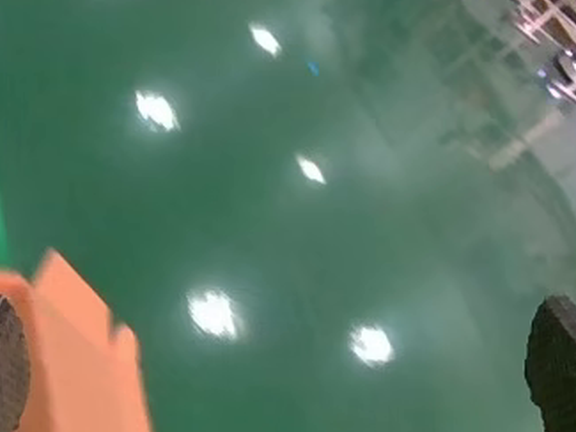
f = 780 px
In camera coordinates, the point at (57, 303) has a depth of 0.64 m.
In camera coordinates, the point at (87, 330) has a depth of 0.67 m.
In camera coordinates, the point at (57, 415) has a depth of 0.56 m.
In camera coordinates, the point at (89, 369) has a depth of 0.64 m.
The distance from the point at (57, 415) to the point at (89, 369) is 0.08 m.
